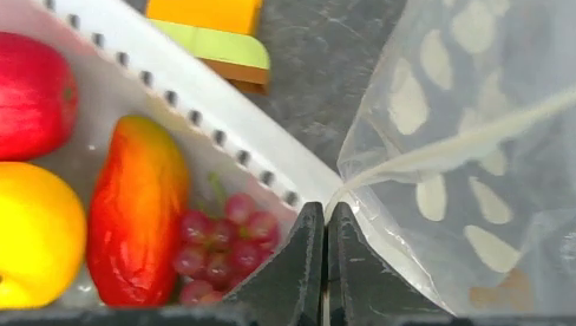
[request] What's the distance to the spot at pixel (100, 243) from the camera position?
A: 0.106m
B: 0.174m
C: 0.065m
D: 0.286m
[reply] D: 0.286m
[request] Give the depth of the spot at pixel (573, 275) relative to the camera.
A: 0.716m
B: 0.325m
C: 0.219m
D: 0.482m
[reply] B: 0.325m
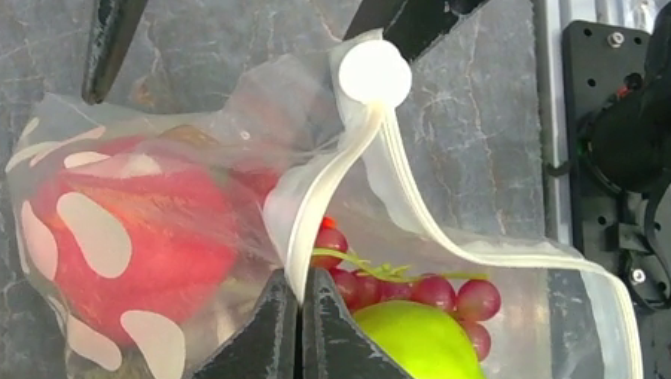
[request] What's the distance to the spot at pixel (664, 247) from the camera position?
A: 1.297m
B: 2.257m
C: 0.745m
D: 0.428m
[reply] D: 0.428m
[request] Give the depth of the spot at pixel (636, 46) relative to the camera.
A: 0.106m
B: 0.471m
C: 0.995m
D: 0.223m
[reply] B: 0.471m
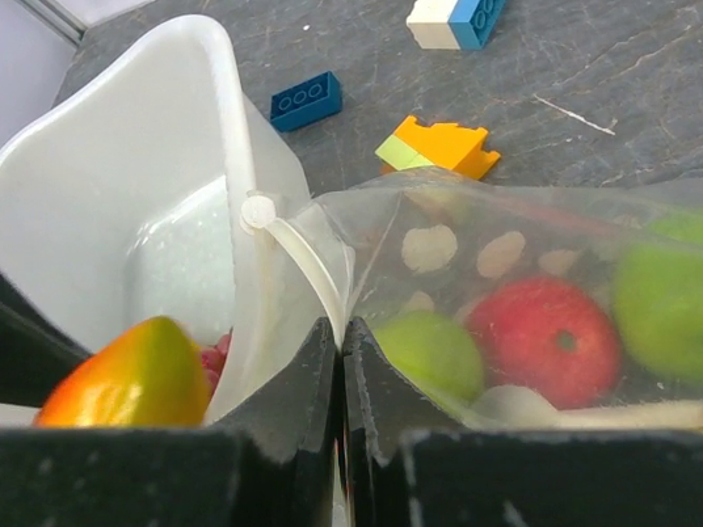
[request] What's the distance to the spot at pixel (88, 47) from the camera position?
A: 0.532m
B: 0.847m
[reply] B: 0.847m
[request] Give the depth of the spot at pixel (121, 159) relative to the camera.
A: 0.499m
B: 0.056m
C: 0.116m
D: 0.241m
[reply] A: 0.499m
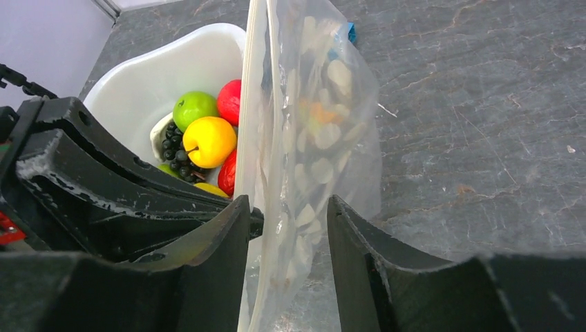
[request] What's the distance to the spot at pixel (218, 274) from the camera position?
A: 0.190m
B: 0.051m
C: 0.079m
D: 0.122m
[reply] C: 0.079m
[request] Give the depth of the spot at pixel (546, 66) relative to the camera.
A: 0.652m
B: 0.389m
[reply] B: 0.389m
